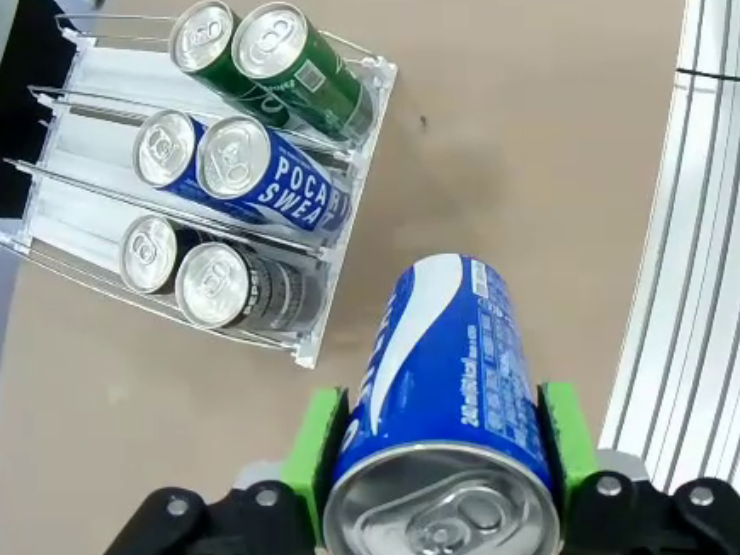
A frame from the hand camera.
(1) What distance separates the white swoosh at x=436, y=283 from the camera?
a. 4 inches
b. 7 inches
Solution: b. 7 inches
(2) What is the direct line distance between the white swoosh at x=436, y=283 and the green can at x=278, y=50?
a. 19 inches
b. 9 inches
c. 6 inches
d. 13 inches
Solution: b. 9 inches
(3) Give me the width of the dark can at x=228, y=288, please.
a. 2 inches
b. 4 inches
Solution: a. 2 inches
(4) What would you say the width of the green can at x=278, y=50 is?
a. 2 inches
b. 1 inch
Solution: a. 2 inches
